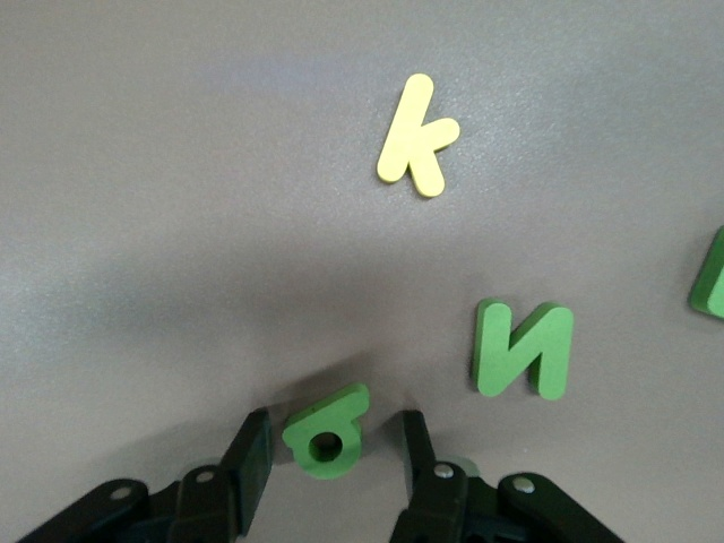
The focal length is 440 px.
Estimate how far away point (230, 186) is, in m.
0.143
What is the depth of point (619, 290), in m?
0.147
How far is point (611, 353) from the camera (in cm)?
15.0
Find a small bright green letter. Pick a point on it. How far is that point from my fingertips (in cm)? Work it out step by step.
Where the fingertips would meet: at (335, 432), depth ≈ 16.4 cm
Small bright green letter: at (539, 344), depth ≈ 14.1 cm
Forward = object depth − fingertip depth = 14.1 − 16.4 = -2.3 cm
Right of the fingertips ≈ 6.7 cm
Down from the fingertips ≈ -3.7 cm
Distance = √(forward² + right² + down²) = √((-2.3)² + 6.7² + (-3.7)²) = 8.0 cm
